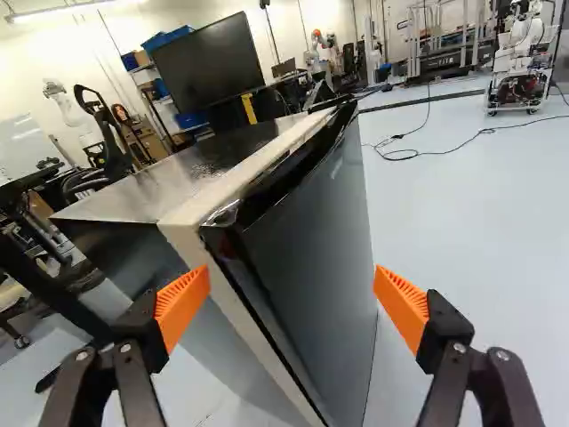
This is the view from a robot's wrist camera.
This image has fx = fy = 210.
> Okay, the blue bins near 167,37 versus the fridge near 133,253: which one's closer to the camera?
the fridge
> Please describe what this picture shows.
The picture shows a tilted view of a workshop or laboratory with a pale floor, in which a gripper with orange finger pads faces a grey and black box-shaped appliance, with a dark screen, blue bins and assorted equipment in the background.
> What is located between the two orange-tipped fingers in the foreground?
A large grey and black box-shaped appliance
> how far away is pixel 183,143 from the camera in this shot
4.57 m
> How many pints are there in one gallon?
There are eight pints in one gallon.
> which one closer to camera, the pale strip near 190,224 or pixel 411,346?
pixel 411,346
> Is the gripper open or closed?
It is open
